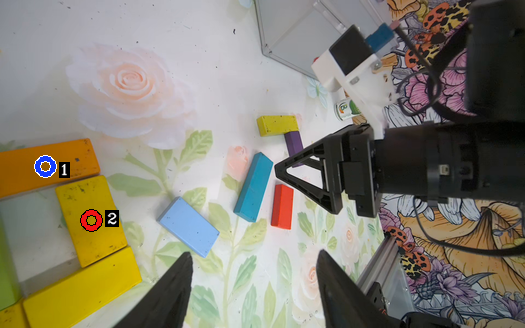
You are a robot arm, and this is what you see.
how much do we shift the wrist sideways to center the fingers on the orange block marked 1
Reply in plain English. Measured left/right from the fingertips, the orange block marked 1 sits 6.1 inches left.
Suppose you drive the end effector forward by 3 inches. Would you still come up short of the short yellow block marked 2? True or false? false
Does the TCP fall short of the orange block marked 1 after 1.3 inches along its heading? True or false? true
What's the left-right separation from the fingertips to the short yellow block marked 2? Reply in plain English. The off-center distance of the short yellow block marked 2 from the gripper centerline is 5.1 inches left.
